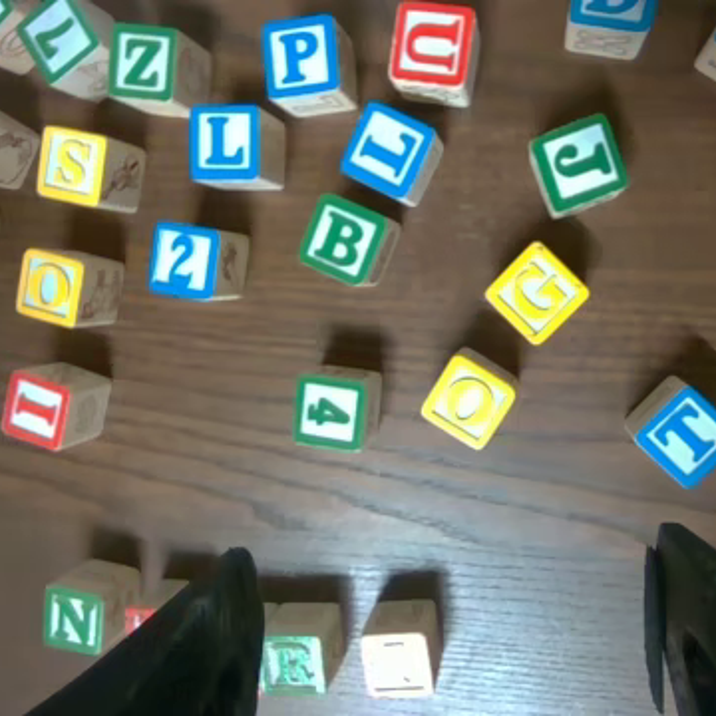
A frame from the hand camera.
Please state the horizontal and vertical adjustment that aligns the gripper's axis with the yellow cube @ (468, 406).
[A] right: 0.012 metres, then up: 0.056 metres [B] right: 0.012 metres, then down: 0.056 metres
B

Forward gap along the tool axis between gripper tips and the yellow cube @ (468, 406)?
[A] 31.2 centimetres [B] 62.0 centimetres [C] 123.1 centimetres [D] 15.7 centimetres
D

